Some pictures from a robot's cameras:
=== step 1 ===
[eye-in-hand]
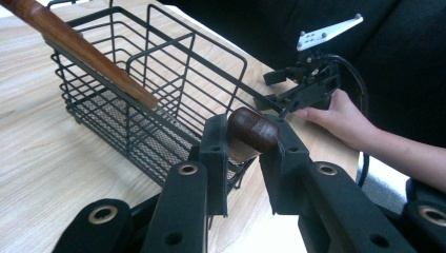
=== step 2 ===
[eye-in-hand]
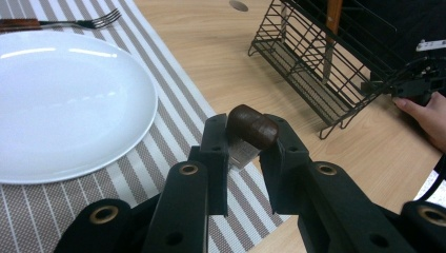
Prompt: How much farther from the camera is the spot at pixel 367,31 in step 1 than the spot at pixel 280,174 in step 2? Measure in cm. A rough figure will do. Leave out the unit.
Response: 96

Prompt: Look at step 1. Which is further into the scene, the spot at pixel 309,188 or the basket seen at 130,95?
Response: basket seen at 130,95

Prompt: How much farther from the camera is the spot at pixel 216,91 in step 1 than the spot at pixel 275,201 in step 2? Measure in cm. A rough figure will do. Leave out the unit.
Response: 31

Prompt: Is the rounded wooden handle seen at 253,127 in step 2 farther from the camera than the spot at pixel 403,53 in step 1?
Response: No

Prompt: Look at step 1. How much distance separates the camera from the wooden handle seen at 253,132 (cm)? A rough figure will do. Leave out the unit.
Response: 8

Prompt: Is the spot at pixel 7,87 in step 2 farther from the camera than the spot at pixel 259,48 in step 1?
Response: No

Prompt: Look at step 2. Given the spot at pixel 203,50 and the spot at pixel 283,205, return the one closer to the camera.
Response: spot at pixel 283,205

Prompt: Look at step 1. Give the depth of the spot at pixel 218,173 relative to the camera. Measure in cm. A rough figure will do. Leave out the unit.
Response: 8

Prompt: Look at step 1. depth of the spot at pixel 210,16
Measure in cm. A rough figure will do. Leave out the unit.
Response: 143

